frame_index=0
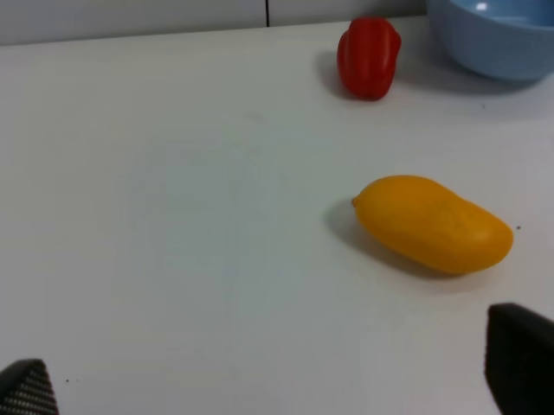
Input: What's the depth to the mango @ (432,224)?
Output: 14.6 in
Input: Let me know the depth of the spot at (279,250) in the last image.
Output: 16.9 in
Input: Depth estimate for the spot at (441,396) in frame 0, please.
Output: 13.7 in
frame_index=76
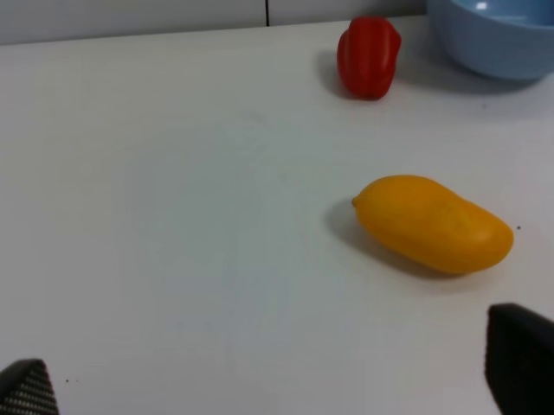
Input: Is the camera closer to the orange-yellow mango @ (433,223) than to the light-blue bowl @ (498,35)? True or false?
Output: True
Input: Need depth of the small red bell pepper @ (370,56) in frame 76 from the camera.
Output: 21.0 in
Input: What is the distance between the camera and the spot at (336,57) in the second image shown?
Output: 24.5 in
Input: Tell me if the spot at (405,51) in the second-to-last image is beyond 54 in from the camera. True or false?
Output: False
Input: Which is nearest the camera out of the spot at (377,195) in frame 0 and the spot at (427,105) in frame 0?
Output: The spot at (377,195) in frame 0
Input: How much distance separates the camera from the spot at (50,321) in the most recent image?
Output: 15.1 in
